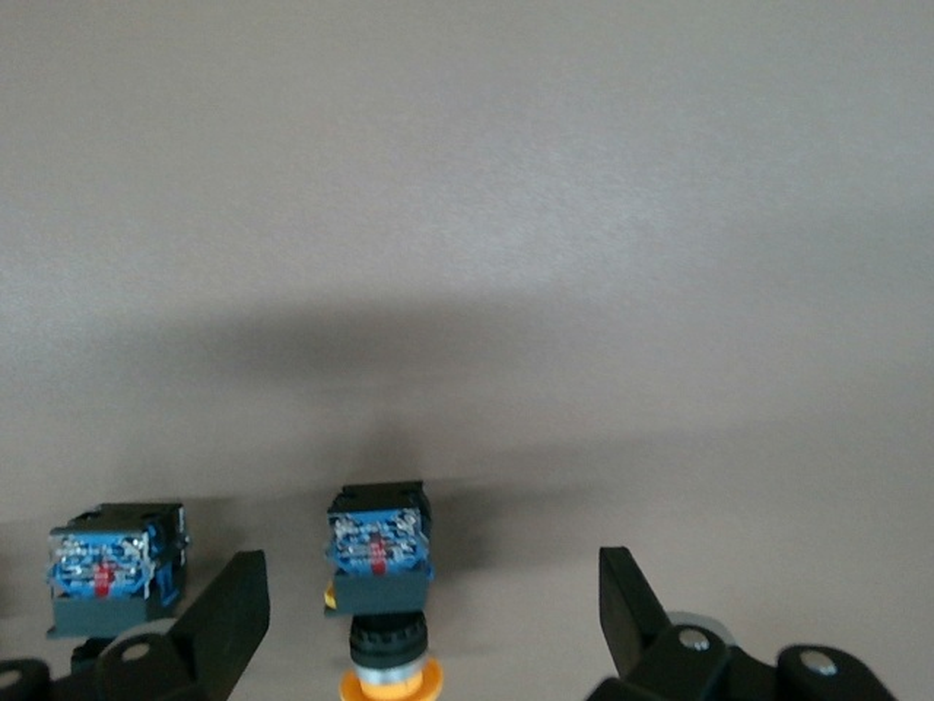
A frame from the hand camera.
Do we move right or left to line up with the button at (380,555)? Answer: left
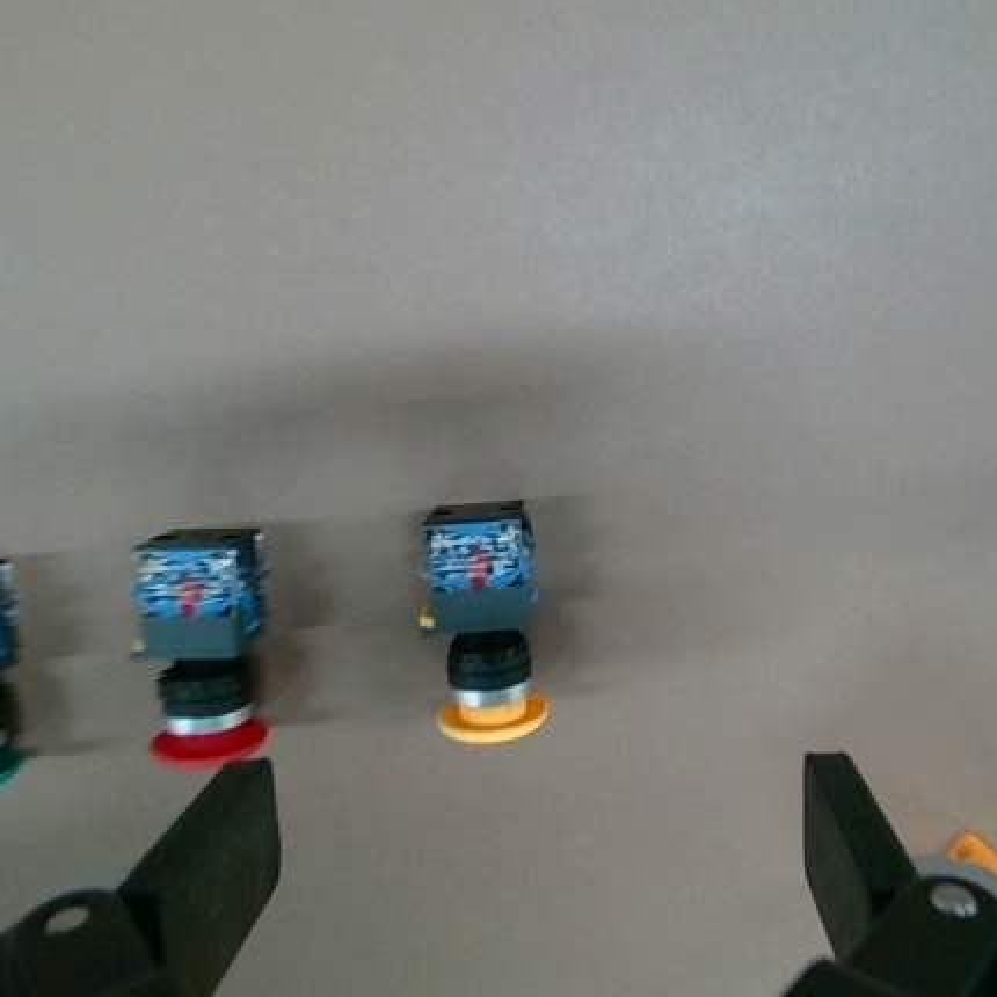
Do we move right or left to line up with the red button at (200,650)? Answer: left
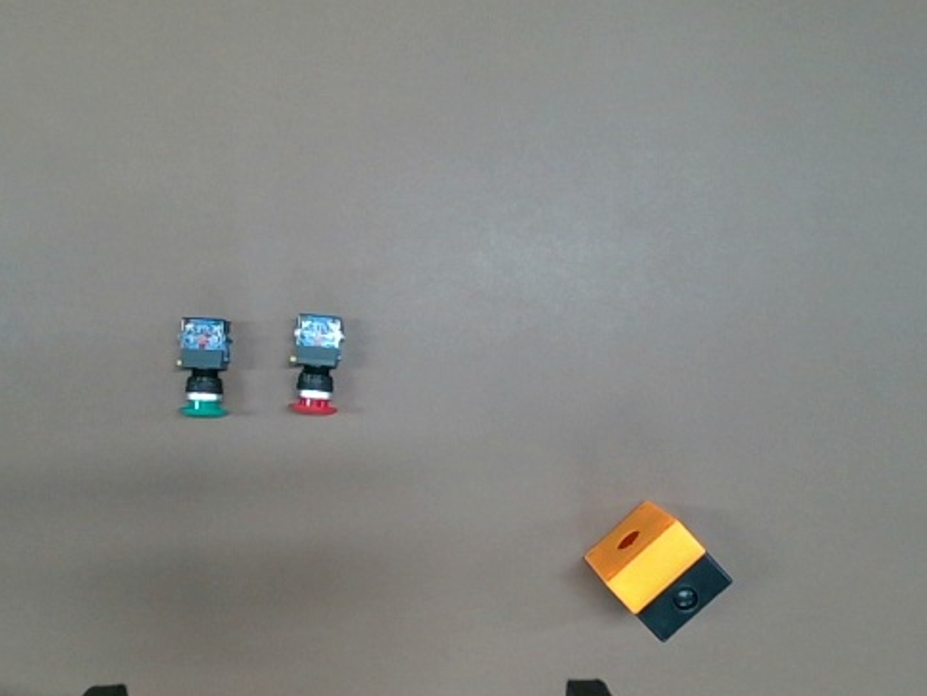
Do we move right or left to line up with the red-capped button at (314,364)? Answer: left
